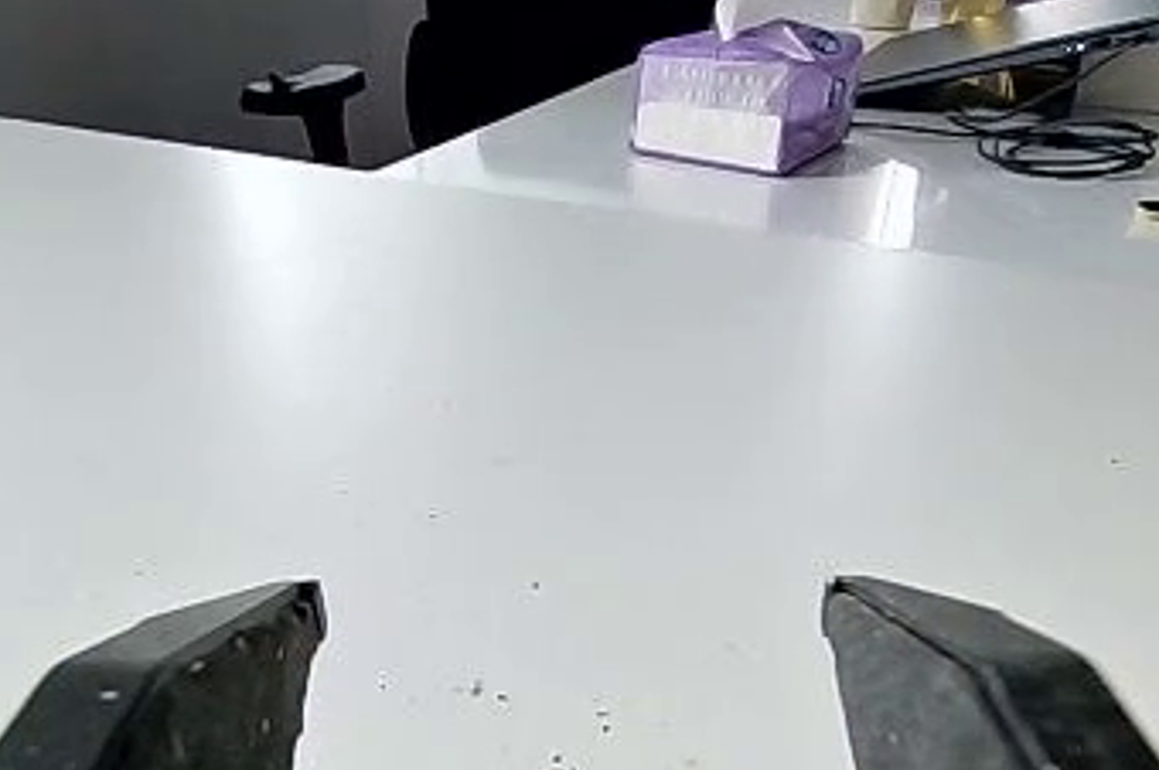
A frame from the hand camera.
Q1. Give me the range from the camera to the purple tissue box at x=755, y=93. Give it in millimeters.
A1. 554 mm

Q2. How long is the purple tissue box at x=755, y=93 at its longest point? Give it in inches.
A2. 4.8 in

